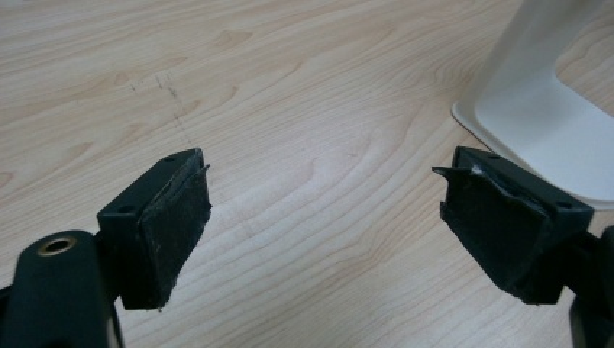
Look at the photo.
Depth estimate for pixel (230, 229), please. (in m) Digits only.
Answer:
0.194
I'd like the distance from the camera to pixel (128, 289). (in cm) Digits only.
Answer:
7.3
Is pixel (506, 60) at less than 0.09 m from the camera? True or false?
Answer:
false
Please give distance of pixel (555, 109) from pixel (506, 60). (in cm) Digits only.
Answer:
7.9
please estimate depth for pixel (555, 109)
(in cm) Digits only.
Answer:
24.9
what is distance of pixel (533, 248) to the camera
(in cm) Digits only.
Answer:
7.1
